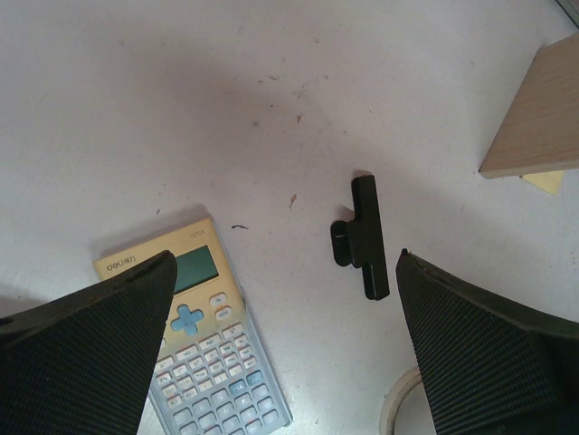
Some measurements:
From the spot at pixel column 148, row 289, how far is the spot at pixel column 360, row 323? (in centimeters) roughly 21.1 centimeters
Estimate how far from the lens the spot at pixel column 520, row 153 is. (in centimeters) roughly 29.6 centimeters
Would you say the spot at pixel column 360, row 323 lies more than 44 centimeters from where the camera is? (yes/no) no
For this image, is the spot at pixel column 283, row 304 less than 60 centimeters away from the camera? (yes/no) yes
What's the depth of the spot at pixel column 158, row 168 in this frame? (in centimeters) roughly 24.1 centimeters
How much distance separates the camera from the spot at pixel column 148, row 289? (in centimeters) roughly 12.0 centimeters
